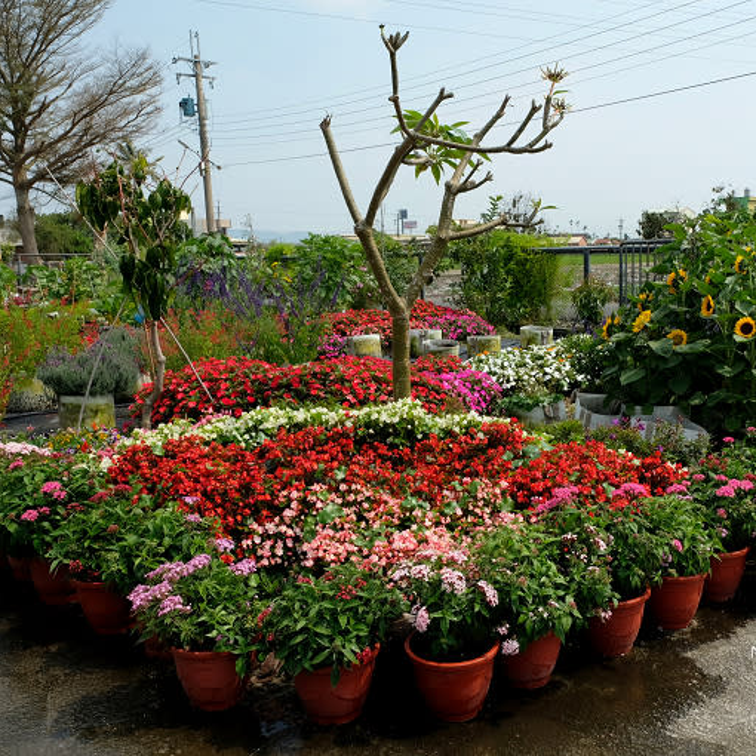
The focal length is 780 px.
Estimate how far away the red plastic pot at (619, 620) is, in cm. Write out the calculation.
Endpoints: (589, 639), (651, 595)
True size ≈ 28.9 cm
Apparent size = √((651 - 589)² + (639 - 595)²) = 76 px
Depth = focal length · true size / apparent size = 780 · 28.9 / 76 = 296.6 cm
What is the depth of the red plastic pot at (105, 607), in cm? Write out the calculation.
Endpoints: (76, 600), (127, 600)
True size ≈ 20.9 cm
Apparent size = 127 - 76 = 51 px
Depth = focal length · true size / apparent size = 780 · 20.9 / 51 = 319.6 cm
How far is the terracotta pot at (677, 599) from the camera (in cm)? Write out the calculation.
Endpoints: (648, 600), (700, 600)
True size ≈ 21.2 cm
Apparent size = 700 - 648 = 52 px
Depth = focal length · true size / apparent size = 780 · 21.2 / 52 = 318.0 cm
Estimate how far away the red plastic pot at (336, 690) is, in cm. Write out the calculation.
Endpoints: (293, 681), (380, 650)
True size ≈ 30.2 cm
Apparent size = √((380 - 293)² + (681 - 650)²) = 92 px
Depth = focal length · true size / apparent size = 780 · 30.2 / 92 = 256.0 cm
